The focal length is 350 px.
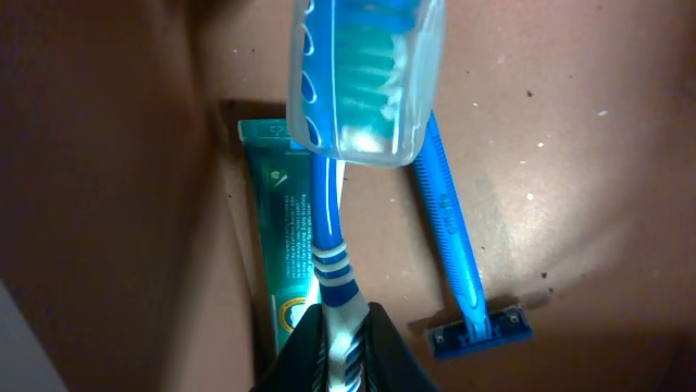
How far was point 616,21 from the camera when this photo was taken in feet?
0.344

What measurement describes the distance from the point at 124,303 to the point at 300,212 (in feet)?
0.202

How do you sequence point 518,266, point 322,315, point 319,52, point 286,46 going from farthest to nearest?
point 518,266 > point 286,46 > point 322,315 > point 319,52

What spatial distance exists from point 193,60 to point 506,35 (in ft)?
0.314

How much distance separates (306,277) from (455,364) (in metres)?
0.090

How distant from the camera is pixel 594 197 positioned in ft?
0.423

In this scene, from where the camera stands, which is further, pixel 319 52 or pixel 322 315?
pixel 322 315

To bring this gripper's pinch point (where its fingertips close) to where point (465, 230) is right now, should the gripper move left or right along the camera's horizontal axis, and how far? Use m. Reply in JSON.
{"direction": "right", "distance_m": 0.043}

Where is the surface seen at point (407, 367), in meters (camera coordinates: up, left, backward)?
(-0.030, -0.010, -0.062)

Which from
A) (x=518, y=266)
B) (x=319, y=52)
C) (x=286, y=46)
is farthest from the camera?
(x=518, y=266)

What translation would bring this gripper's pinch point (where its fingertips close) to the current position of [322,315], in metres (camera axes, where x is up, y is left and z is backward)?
(0.006, 0.005, 0.011)

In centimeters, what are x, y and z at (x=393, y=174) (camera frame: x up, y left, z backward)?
(0.8, -1.6, -12.6)

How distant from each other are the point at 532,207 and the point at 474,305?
0.043 meters

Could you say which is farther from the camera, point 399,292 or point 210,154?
point 399,292

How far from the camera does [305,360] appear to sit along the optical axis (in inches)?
2.53

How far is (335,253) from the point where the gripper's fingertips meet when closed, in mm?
24

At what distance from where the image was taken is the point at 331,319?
0.079m

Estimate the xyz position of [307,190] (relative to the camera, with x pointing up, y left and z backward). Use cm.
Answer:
(0.2, 1.4, -11.6)

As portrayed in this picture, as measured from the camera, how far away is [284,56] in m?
0.111

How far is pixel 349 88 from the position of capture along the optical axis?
0.211ft

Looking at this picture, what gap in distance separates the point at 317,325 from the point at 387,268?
6.6 cm

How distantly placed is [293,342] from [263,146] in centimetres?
6.5

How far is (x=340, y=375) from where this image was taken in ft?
0.259

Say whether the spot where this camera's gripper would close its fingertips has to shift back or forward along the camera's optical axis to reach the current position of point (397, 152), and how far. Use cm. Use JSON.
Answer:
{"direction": "back", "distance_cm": 2.6}

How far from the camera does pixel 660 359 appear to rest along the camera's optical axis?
0.531 ft

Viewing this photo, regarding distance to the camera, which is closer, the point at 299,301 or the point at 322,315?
the point at 322,315

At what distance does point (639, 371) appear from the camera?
16.6 cm
